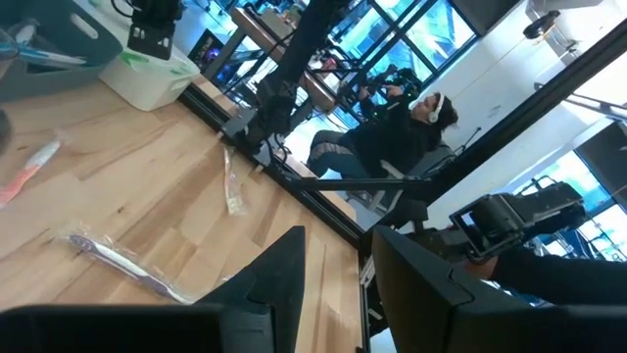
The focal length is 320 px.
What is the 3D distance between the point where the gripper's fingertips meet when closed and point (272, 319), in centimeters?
5.7

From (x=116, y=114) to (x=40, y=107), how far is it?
0.099 meters

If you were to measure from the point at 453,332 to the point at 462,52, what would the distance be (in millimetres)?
4774

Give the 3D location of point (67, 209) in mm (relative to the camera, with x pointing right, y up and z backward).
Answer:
(-266, -32, -336)

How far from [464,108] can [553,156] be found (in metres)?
1.275

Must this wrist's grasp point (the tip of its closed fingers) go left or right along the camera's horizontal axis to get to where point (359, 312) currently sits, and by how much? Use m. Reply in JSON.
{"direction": "right", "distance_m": 0.072}

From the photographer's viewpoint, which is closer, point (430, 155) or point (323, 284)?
point (323, 284)

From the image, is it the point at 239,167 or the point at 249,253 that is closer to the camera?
the point at 249,253

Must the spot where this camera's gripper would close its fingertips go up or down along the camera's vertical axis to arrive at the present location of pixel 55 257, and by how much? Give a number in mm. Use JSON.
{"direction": "down", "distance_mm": 55}

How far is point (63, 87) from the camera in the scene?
1.410ft

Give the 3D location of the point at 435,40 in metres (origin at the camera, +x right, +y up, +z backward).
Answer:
(1.572, 1.821, -4.134)

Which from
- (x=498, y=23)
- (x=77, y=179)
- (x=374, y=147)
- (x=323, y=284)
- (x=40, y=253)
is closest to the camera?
(x=40, y=253)

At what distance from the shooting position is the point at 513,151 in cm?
413.9

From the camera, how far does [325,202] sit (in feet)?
2.506

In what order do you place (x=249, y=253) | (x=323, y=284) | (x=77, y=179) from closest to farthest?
(x=77, y=179), (x=249, y=253), (x=323, y=284)

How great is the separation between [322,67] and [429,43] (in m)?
2.638

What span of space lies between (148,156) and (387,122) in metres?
1.894

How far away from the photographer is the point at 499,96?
407.2cm

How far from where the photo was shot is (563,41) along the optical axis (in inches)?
147.98

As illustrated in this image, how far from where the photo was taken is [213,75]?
6.533 ft

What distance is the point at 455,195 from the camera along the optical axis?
4.476m

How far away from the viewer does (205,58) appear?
2380 millimetres

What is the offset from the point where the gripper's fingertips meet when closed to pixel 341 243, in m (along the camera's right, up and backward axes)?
(0.049, -0.128, -0.621)

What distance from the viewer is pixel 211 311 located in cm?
3.4

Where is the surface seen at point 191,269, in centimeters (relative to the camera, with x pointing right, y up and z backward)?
(-15.6, -11.3, -39.7)

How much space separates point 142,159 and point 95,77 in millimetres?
149

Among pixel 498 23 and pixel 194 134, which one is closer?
pixel 194 134
